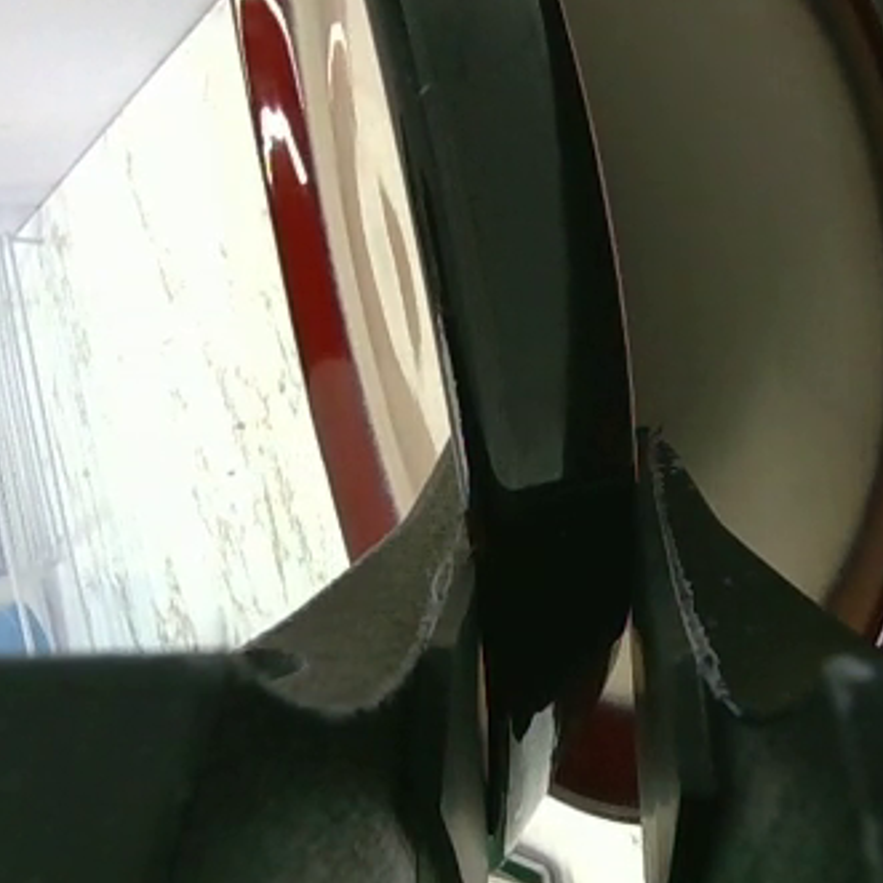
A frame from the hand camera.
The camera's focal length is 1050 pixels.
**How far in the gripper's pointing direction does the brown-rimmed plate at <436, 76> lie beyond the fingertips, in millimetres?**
Around 5 millimeters.

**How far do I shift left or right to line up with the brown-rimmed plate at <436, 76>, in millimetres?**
Left: 13 millimeters.

